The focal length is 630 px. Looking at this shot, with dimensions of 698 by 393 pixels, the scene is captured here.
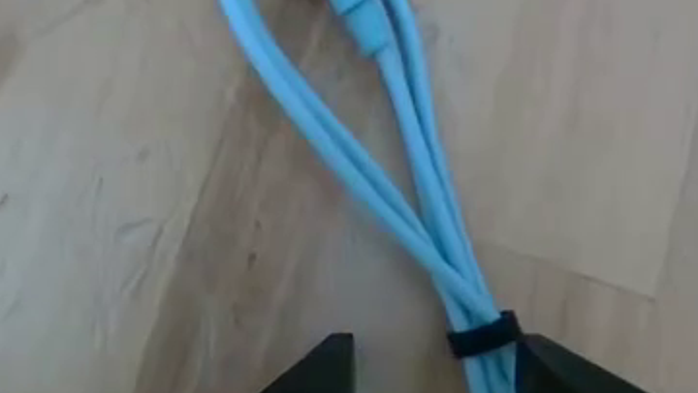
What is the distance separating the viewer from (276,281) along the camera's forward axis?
10.1 cm

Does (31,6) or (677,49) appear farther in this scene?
(677,49)

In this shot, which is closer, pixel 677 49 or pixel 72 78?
pixel 72 78

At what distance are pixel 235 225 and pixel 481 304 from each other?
0.139 feet

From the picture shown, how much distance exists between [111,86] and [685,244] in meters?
0.10

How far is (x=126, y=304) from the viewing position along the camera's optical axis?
95 millimetres

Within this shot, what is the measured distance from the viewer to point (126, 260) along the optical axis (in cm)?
9.6

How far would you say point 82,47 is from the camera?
9.7 centimetres

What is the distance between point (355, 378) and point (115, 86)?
0.06m

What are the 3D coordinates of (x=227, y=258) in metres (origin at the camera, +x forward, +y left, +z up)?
(0.100, 0.019, -0.010)

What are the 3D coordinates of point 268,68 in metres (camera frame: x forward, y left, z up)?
(0.099, 0.012, 0.019)

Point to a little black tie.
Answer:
[485,341]

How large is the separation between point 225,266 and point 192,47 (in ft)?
0.11

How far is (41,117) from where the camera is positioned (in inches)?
3.74

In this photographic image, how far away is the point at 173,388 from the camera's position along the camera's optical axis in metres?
0.10

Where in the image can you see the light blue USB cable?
(369, 182)

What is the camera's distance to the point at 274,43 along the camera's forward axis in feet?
0.33

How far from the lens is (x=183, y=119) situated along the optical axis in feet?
0.33
